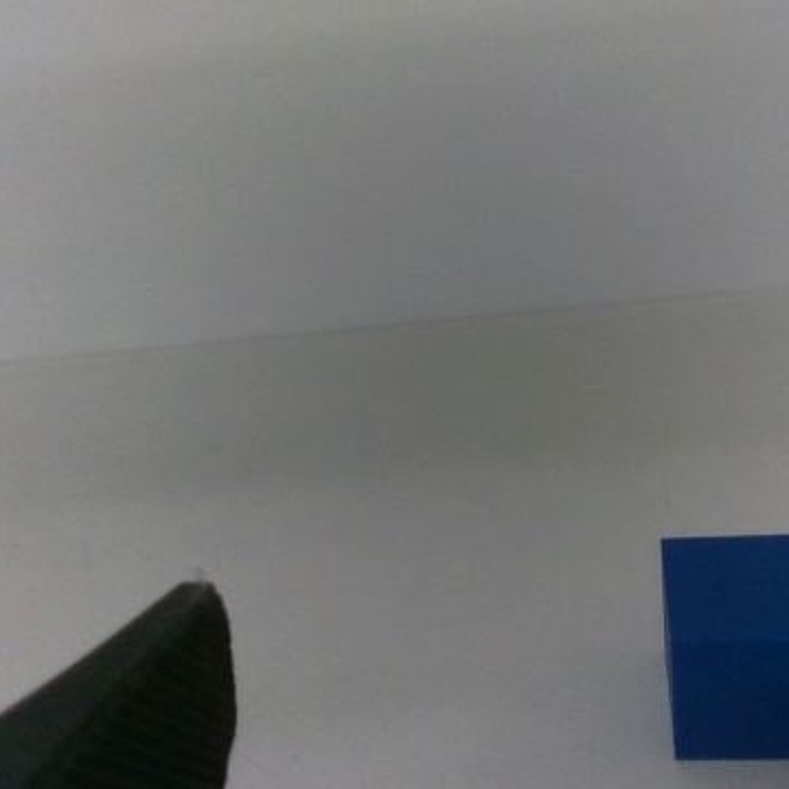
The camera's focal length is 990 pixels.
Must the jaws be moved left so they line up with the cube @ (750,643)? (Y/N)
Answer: N
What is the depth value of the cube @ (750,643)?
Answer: About 28.7 centimeters
